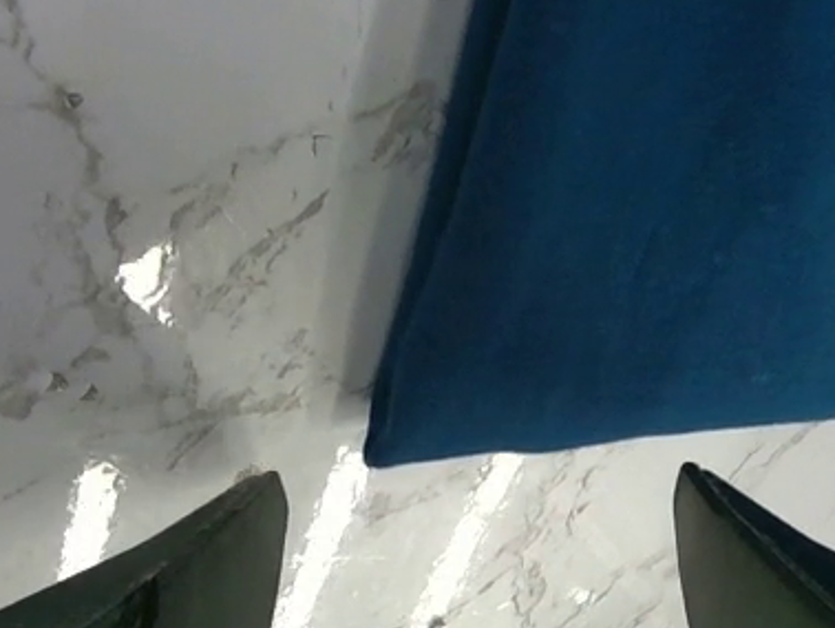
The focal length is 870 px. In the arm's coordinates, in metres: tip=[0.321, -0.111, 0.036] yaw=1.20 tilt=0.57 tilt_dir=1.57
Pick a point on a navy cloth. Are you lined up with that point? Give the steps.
Navy cloth: pixel (805, 118)
Going straight down, the gripper lands at: (428, 435)
Error right in the image ≈ 0.085 m
Error up in the image ≈ 0.043 m
Image right, in the arm's axes = (cos(yaw), sin(yaw)) = (cos(1.20), sin(1.20)) = (0.362, 0.932)
Image up, in the arm's axes = (-sin(yaw), cos(yaw)) = (-0.932, 0.362)
Move = error right × image right + error up × image up = 0.085 × (0.362, 0.932) + 0.043 × (-0.932, 0.362) = (-0.009, 0.095) m
New position = tip + move = (0.321, -0.111) + (-0.009, 0.095) = (0.312, -0.016) m
Length of the move = √((-0.009)² + 0.095²) = 0.095 m
Lined up (within 0.02 m)? 0.095 ≥ 0.02, so no
